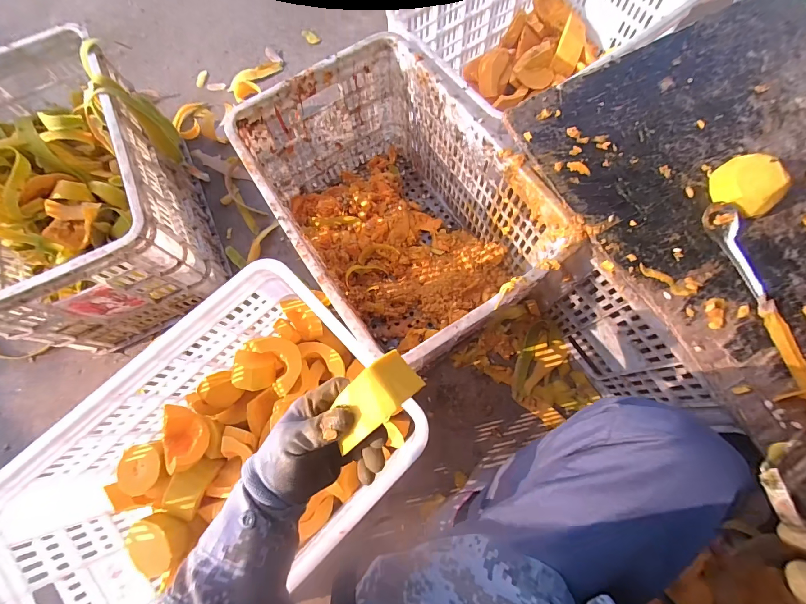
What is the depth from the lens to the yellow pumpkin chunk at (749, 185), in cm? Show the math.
Opposite edges: (708, 185), (791, 185)
True size parallel to the image plane: about 11.5 cm
Apparent size = 791 - 708 = 83 px
Focal length: about 360 px
Depth = focal length * true size / apparent size = 360 * 11.5 / 83 = 49.9 cm
